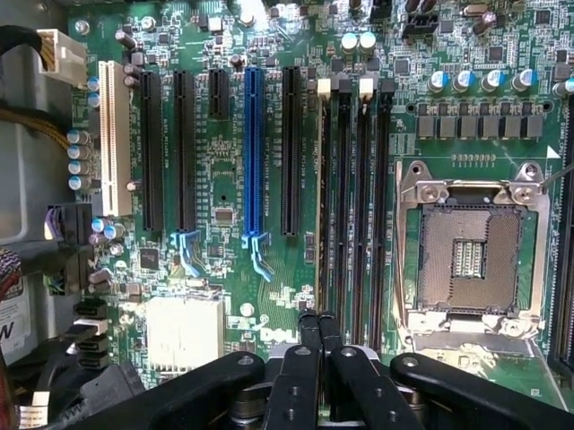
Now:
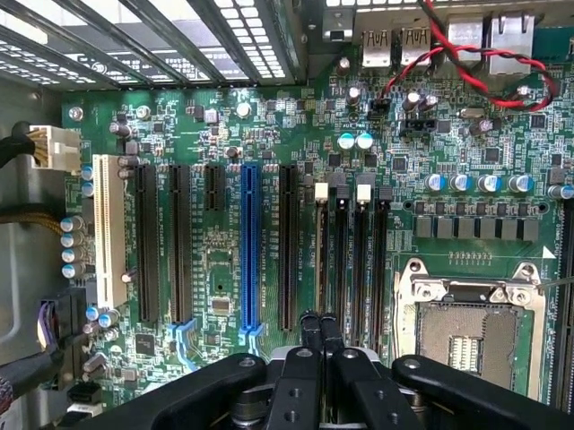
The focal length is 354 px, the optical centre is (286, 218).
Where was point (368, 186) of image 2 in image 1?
[371, 81]
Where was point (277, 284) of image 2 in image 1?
[280, 192]
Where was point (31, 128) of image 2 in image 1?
[38, 31]
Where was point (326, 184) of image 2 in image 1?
[328, 81]
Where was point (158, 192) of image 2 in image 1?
[163, 103]
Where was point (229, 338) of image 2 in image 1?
[232, 249]
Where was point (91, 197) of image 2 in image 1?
[97, 108]
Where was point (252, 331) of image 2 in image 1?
[255, 236]
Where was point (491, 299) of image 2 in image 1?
[495, 201]
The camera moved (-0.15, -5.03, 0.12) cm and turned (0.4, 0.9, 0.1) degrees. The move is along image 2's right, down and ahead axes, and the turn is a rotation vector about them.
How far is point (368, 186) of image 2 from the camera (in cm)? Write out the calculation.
Match in image 1: (371, 81)
Lens distortion: small
Corrected for the turn = (371, 81) rotated by (-0.4, -0.9, -0.1) degrees = (365, 84)
Disparity in y = 84 − 186 = -102 px
Pixels from centre = 84 − 218 = -134 px
Depth = (focal length × move down − pixels from centre × move ahead) ÷ disparity = (354 × (-5.03) − (-134) × 0.12) ÷ (-102) = (-1780.62 − (-16.08)) ÷ (-102) = -1764.54 ÷ (-102) = 17.3 cm
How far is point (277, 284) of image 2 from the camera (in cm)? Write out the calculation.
Match in image 1: (280, 192)
Lens distortion: small
Corrected for the turn = (280, 192) rotated by (-0.4, -0.9, -0.1) degrees = (274, 194)
Disparity in y = 194 − 284 = -90 px
Pixels from centre = 194 − 218 = -24 px
Depth = (focal length × move down − pixels from centre × move ahead) ÷ disparity = (354 × (-5.03) − (-24) × 0.12) ÷ (-90) = (-1780.62 − (-2.88)) ÷ (-90) = -1777.74 ÷ (-90) = 19.8 cm
